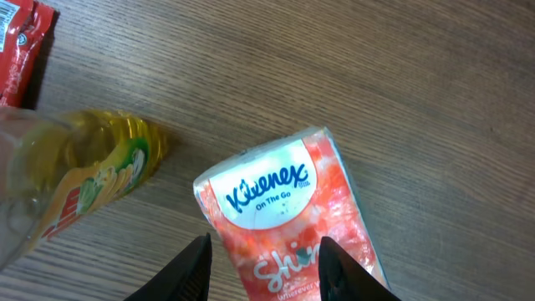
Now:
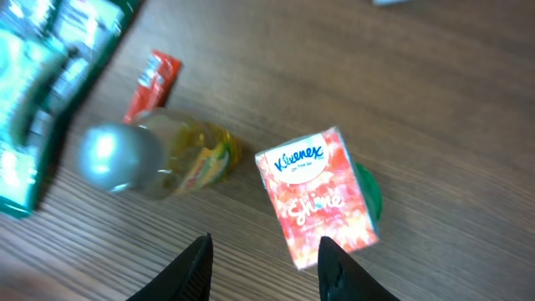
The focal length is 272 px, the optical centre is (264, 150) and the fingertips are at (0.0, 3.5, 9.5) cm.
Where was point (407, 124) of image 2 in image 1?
[381, 94]
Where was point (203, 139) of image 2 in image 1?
[71, 155]
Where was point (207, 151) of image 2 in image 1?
[84, 172]
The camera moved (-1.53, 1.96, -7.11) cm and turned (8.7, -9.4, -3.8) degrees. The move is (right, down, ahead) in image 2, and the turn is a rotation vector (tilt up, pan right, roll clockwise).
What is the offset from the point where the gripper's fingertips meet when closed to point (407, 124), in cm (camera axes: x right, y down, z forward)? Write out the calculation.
In image 1: (381, 94)
Lens distortion: small
With the camera's turn undone = (381, 94) rotated by (-8.7, 9.4, 3.8) degrees = (438, 143)
Disparity in x = 438 - 407 = 31 px
Pixels from centre = 438 - 264 = 174 px
Depth = (focal length × move right - pixels from centre × move ahead) / disparity = (272 × (-1.53) - 174 × (-7.11)) / 31 = (-416.16 - (-1237.14)) / 31 = 820.98 / 31 = 26.5 cm
Right of the camera = (x - centre x) × depth / focal length = (407 - 264) × 26.5 / 272 = 13.9 cm
Down from the camera = (y - centre y) × depth / focal length = (124 - 150) × 26.5 / 272 = -2.5 cm
From the fingertips = (right, down, depth) - fingertips = (13.9, -2.5, 26.5) - (0.0, 3.5, 9.5) = (13.9, -6.0, 17.0) cm
Between the fingers? no
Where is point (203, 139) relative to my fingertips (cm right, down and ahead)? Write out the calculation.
In image 1: (71, 155)
Lens distortion: small
With the camera's turn undone = (71, 155) rotated by (-8.7, 9.4, 3.8) degrees = (129, 184)
Disparity in x = 129 - 203 = -74 px
Pixels from centre = 129 - 264 = -135 px
Depth = (focal length × move right - pixels from centre × move ahead) / disparity = (272 × (-1.53) - (-135) × (-7.11)) / (-74) = (-416.16 - 959.85) / (-74) = -1376.01 / (-74) = 18.6 cm
Right of the camera = (x - centre x) × depth / focal length = (203 - 264) × 18.6 / 272 = -4.2 cm
Down from the camera = (y - centre y) × depth / focal length = (139 - 150) × 18.6 / 272 = -0.8 cm
From the fingertips = (right, down, depth) - fingertips = (-4.2, -0.8, 18.6) - (0.0, 3.5, 9.5) = (-4.2, -4.3, 9.1) cm
Between the fingers? no
